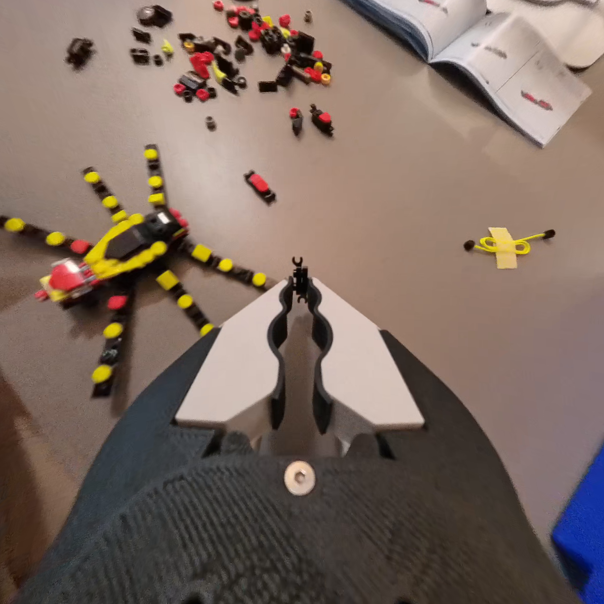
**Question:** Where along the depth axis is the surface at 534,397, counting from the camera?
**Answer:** 17.0cm.

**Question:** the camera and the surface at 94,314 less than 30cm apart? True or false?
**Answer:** true

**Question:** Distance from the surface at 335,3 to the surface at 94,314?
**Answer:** Close to 35.6cm.

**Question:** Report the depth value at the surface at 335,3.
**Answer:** That's 25.1cm.

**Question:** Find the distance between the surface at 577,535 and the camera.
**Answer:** Depth: 14.0cm.

